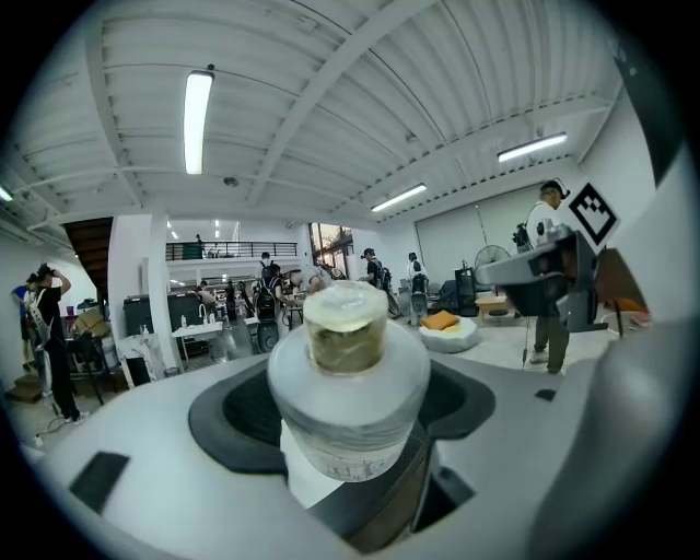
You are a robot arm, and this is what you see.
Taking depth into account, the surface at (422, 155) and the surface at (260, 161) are 2.3 meters apart.
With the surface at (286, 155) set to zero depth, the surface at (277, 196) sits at 0.9 meters.
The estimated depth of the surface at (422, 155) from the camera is 2.0 meters.
